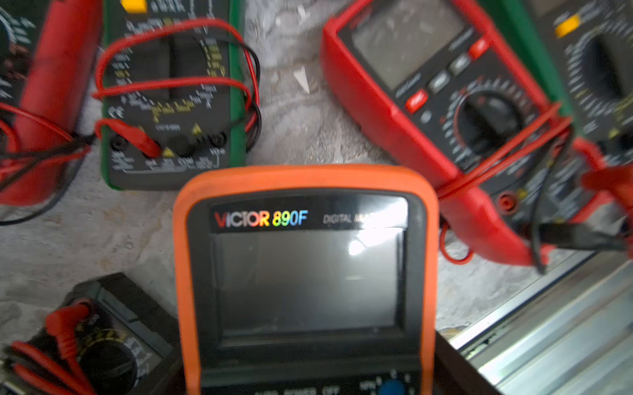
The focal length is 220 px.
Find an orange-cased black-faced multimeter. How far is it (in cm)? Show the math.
Pixel: (306, 247)
Edges: (176, 279), (436, 279)
Size in the image = 436 − 176 = 260 px
Real size ≈ 7.0 cm
Distance from the camera = focal length × real size / size in the image = 220 × 7.0 / 260 = 5.9 cm
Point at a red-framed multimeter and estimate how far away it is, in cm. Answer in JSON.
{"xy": [427, 77], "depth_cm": 11.8}
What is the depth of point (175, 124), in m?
0.126
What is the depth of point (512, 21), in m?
0.148
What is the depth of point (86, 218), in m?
0.159
